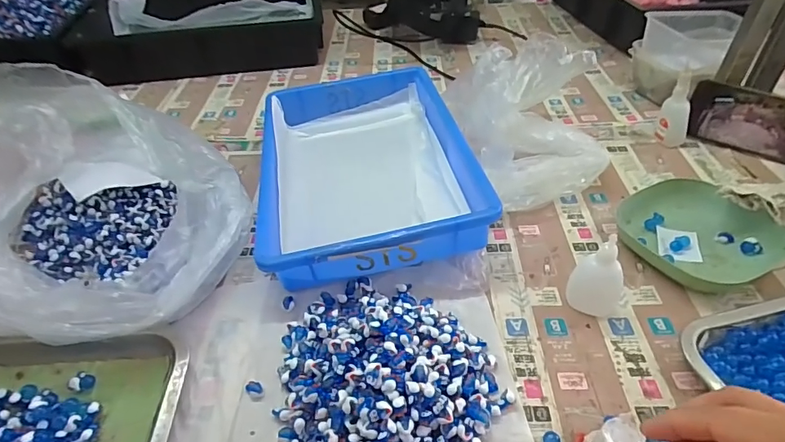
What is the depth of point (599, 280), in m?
0.412
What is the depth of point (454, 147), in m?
0.554
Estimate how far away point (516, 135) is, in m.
0.528
